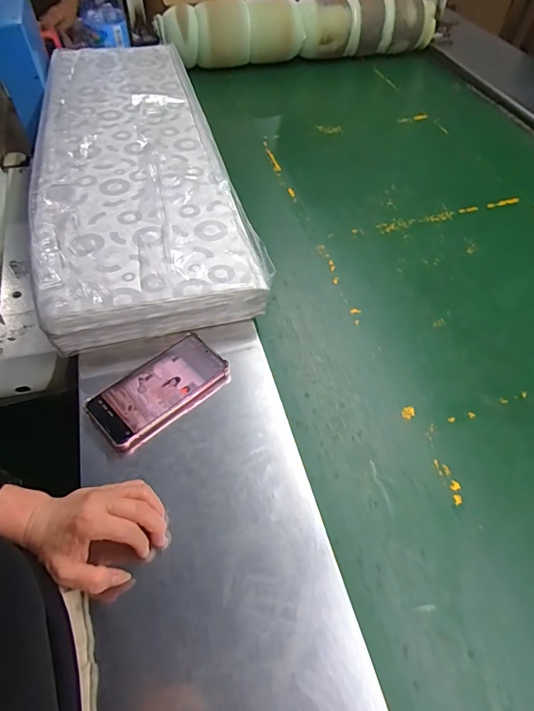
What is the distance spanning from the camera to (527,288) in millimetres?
716

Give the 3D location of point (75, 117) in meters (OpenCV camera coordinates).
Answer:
(-0.366, -0.455, 0.834)

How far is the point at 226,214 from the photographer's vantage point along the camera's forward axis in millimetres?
667

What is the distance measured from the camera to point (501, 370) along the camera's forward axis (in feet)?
2.00

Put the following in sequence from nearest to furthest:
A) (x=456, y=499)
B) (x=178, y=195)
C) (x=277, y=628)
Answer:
(x=277, y=628) < (x=456, y=499) < (x=178, y=195)

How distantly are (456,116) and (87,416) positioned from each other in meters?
1.13

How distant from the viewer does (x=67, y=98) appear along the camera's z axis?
0.88m

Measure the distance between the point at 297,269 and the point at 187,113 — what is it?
0.42 metres

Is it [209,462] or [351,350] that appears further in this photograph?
[351,350]

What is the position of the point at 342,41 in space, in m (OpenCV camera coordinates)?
(0.216, -0.905, 1.254)

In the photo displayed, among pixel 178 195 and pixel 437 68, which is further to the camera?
pixel 437 68

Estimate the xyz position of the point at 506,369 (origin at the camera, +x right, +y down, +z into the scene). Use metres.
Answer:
(0.333, 0.020, 0.611)

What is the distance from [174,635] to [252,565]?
8.8cm

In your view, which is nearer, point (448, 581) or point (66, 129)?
point (448, 581)

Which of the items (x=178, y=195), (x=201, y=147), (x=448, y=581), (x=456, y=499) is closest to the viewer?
(x=448, y=581)

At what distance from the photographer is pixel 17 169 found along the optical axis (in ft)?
3.08

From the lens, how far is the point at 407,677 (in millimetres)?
404

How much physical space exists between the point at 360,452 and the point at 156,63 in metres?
1.00

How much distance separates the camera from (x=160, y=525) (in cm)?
42.5

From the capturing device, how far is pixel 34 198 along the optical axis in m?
0.67

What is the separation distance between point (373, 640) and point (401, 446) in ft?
0.68

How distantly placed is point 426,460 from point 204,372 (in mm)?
287

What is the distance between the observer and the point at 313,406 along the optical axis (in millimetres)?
567
